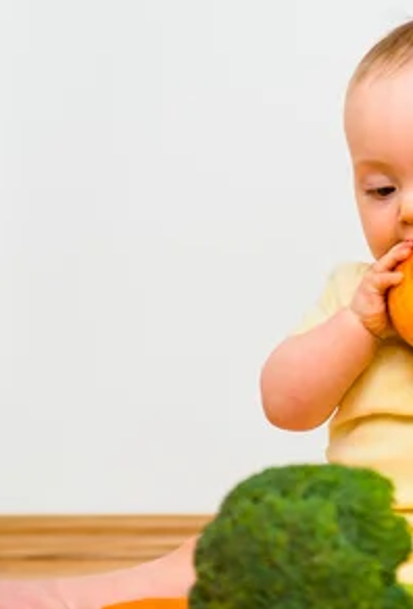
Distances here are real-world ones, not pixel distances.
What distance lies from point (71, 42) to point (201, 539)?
1301 millimetres

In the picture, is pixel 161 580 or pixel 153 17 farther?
pixel 153 17

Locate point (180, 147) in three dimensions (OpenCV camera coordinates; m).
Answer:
(-0.03, -0.20, 2.35)

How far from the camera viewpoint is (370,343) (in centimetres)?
150

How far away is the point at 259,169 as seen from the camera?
7.64 feet

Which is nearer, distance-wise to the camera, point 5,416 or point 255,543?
point 255,543

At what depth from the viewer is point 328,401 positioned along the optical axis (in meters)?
1.54

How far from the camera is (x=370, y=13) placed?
234cm

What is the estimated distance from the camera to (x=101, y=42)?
238cm

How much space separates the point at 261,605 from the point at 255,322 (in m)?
1.22

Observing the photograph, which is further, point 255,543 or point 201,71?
point 201,71

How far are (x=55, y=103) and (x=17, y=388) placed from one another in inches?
14.7

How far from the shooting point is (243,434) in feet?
7.61

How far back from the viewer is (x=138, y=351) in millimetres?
2350

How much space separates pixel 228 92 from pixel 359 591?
4.34 feet

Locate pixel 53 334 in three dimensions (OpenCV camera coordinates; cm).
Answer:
(-20, 4, 236)

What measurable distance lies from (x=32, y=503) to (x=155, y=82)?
1.86ft

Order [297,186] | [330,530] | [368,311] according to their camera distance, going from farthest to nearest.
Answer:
[297,186], [368,311], [330,530]

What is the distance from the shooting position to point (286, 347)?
5.06 ft

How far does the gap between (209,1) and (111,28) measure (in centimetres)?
13

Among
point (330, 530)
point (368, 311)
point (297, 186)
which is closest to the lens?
point (330, 530)

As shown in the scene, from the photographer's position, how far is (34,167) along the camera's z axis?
238 centimetres

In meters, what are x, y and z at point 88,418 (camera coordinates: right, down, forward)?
(-0.15, 0.15, 2.35)
